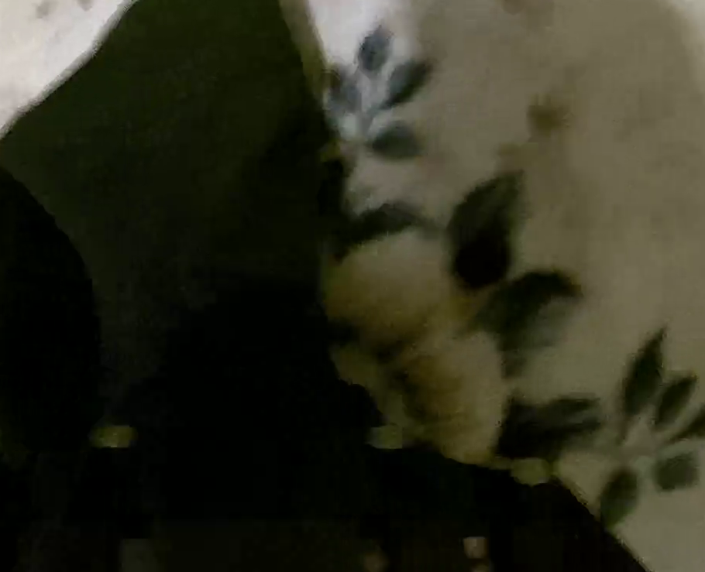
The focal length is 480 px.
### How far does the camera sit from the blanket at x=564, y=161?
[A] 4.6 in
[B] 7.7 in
A

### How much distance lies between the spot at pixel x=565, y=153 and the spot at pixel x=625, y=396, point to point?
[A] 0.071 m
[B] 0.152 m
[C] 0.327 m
A

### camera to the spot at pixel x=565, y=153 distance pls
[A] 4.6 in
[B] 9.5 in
A

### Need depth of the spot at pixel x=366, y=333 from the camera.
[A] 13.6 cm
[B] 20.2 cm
A

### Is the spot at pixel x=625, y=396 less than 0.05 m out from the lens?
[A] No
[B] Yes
A

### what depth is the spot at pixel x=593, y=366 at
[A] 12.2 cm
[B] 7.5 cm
A

